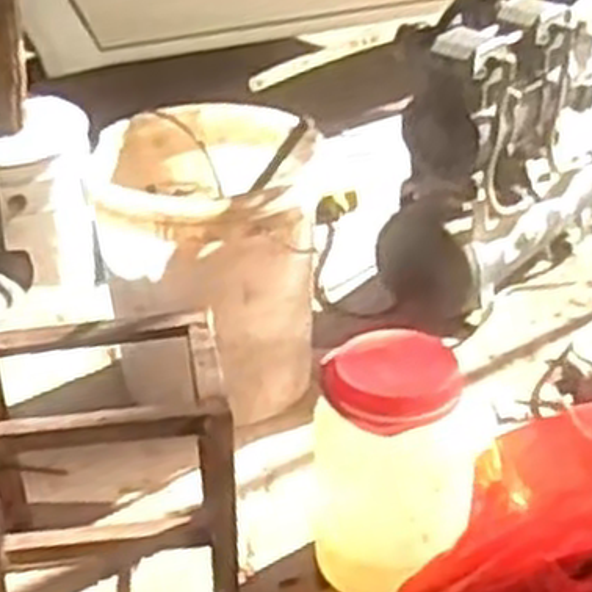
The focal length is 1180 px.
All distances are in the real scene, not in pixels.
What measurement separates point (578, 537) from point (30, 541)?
0.577m

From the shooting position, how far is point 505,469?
1.290 metres

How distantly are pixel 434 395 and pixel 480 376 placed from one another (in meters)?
0.527

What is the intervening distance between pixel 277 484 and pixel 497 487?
0.312m

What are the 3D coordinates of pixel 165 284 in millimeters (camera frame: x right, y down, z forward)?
(-163, -14, 1464)

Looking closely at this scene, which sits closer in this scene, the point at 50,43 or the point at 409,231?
the point at 409,231

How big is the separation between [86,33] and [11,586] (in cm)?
153.3

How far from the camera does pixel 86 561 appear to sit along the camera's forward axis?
50.90 inches

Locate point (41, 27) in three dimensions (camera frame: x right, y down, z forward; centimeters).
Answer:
(-53.5, -56.4, 248.3)

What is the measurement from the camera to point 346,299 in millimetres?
1832

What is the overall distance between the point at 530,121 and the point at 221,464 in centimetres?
76.7

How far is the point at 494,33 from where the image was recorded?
1.650 metres

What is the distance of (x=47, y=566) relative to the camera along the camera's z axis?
1.283 metres

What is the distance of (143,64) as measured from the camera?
2.646m

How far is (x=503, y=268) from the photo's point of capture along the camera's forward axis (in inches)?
67.96

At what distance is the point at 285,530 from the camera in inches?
54.90

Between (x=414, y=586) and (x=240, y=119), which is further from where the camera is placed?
(x=240, y=119)

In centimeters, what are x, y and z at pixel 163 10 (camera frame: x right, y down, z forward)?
(-28.7, -61.9, 256.8)

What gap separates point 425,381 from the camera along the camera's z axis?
1.182 m

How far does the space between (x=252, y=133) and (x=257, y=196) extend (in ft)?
0.720

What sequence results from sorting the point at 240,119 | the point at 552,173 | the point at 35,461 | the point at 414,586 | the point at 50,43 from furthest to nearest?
the point at 50,43 → the point at 552,173 → the point at 240,119 → the point at 35,461 → the point at 414,586

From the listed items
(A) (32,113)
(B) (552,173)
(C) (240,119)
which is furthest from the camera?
(A) (32,113)

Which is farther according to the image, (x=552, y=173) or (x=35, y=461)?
(x=552, y=173)
